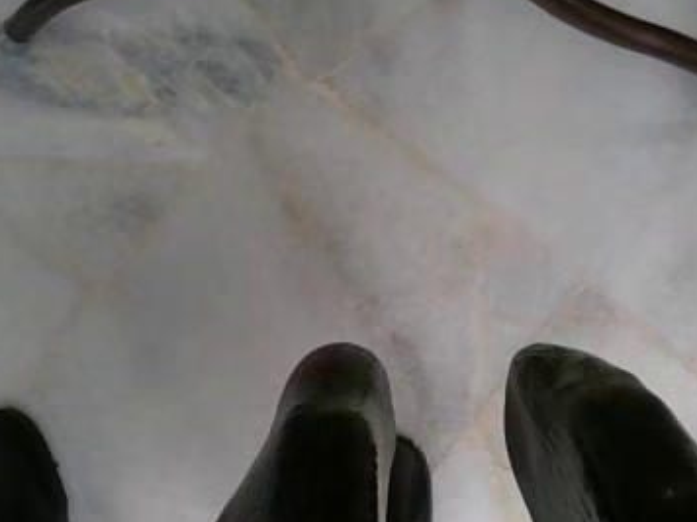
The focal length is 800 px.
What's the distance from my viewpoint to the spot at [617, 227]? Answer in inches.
25.5 inches
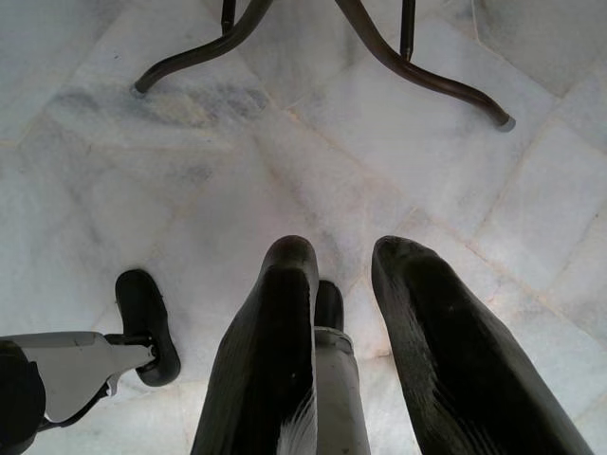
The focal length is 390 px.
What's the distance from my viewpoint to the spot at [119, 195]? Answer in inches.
26.4 inches
